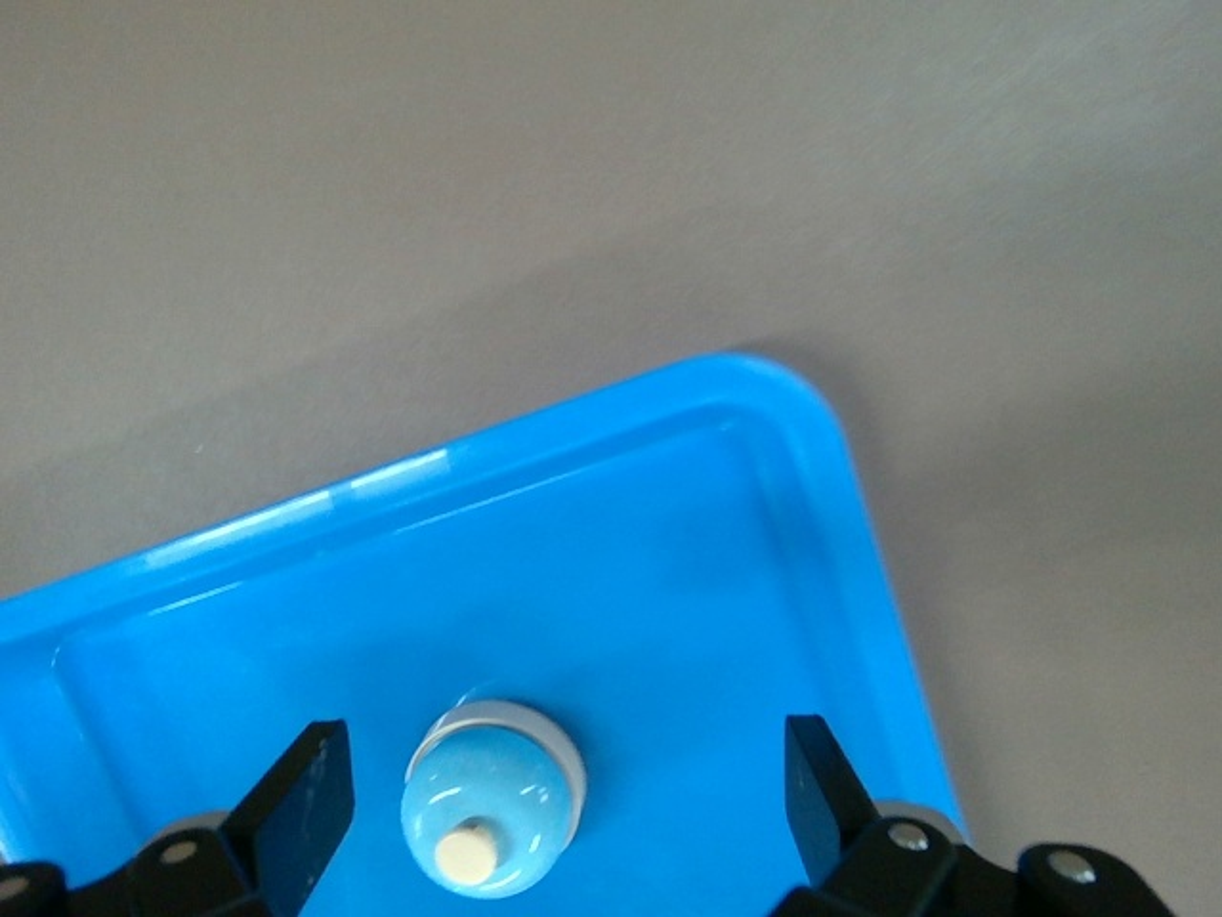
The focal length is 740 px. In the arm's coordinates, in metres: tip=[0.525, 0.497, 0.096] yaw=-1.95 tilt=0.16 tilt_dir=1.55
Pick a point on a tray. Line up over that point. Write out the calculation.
Tray: pixel (638, 562)
Going straight down, the gripper lands at: (621, 589)
Gap right in the image ~ 0.006 m
Gap up in the image ~ 0.010 m
Image right, in the arm's axes = (cos(yaw), sin(yaw)) = (cos(-1.95), sin(-1.95)) = (-0.370, -0.929)
Image up, in the arm's axes = (-sin(yaw), cos(yaw)) = (0.929, -0.370)
Move = gap right * image right + gap up * image up = 0.006 * (-0.370, -0.929) + 0.010 * (0.929, -0.370) = (0.007, -0.009) m
Goal = tip + move = (0.525, 0.497) + (0.007, -0.009) = (0.532, 0.488) m
Distance to move = sqrt(0.007**2 + (-0.009)**2) = 0.011 m
Lined up before the move (within 0.02 m)? 0.011 < 0.02, so yes
